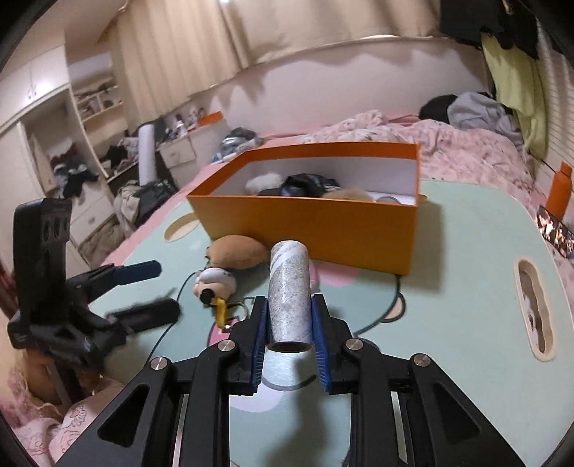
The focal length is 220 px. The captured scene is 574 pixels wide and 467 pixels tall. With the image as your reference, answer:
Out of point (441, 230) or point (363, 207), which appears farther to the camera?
point (441, 230)

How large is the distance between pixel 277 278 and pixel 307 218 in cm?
7.0

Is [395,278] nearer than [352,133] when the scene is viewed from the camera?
Yes

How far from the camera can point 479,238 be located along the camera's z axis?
0.537 ft

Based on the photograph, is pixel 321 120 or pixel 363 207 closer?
pixel 363 207

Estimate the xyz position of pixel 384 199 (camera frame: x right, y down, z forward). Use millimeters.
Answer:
(116, -41, 248)

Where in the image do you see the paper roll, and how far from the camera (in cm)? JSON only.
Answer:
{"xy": [290, 295], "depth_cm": 11.1}

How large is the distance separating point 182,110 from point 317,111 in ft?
4.065

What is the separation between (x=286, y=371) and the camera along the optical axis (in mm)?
130

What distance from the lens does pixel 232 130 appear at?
1.628m

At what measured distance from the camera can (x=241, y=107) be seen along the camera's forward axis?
1.474 meters

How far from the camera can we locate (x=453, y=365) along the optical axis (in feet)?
0.310

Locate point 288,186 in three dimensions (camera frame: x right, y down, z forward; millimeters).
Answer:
(1, -50, 233)

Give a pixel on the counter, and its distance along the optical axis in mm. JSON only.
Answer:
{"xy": [451, 273], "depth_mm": 149}

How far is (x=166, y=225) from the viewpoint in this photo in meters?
0.372

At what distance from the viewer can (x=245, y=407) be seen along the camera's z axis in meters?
0.113

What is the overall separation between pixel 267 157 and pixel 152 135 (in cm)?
172.1

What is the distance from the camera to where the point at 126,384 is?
13.3 cm

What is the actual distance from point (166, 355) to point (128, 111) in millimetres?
2515

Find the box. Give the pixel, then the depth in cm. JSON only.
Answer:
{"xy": [310, 224], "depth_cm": 18.0}
